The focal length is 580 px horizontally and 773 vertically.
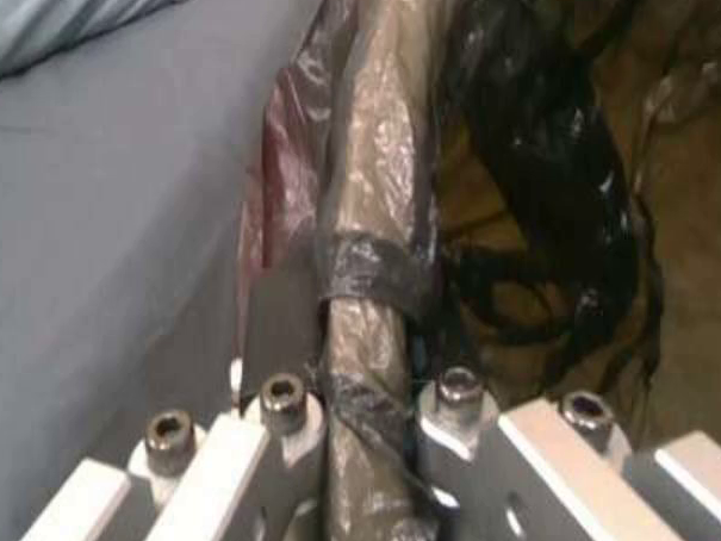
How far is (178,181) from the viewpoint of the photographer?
1.522ft

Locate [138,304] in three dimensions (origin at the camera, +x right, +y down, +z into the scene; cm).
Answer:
(-15.5, 1.9, 39.6)

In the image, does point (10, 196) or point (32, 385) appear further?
point (10, 196)

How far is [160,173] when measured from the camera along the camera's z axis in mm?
470

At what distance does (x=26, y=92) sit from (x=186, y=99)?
0.833ft

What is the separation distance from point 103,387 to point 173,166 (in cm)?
16.9

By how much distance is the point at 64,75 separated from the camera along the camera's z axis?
66.0 cm

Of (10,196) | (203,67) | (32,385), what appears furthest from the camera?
(203,67)

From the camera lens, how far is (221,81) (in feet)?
1.849

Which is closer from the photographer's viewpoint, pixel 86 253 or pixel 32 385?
pixel 32 385

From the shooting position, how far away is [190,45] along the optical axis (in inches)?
25.10

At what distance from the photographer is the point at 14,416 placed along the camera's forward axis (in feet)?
1.064

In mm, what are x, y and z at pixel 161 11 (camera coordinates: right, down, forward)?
(-260, -253, 732)

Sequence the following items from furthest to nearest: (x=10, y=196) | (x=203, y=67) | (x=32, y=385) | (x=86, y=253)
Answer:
(x=203, y=67) > (x=10, y=196) > (x=86, y=253) > (x=32, y=385)

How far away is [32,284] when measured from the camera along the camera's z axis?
1.307ft

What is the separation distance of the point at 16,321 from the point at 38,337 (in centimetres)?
3.0

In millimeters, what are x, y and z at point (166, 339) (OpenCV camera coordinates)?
(-141, 38, 413)

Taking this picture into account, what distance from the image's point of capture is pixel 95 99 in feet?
1.960

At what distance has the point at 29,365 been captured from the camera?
0.345 m

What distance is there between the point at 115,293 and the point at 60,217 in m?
0.108

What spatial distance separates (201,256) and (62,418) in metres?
0.155

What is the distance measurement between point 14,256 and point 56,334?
0.104m
